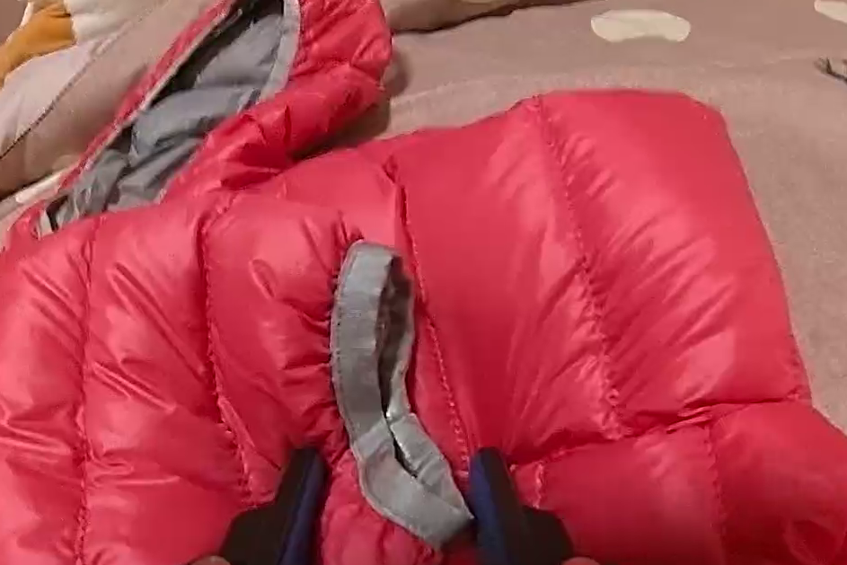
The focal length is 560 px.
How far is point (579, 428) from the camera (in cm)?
10.5
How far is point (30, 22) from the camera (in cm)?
44.1
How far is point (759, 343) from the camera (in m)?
0.095
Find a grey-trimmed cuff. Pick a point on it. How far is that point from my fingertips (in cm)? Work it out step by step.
Where the fingertips would meet: pixel (411, 498), depth ≈ 12.9 cm
Grey-trimmed cuff: pixel (383, 391), depth ≈ 11.4 cm
Ahead = object depth − fingertip depth = 11.4 − 12.9 = -1.5 cm
Right of the fingertips ≈ -0.6 cm
Down from the fingertips ≈ -2.7 cm
Distance = √(ahead² + right² + down²) = √((-1.5)² + (-0.6)² + (-2.7)²) = 3.1 cm
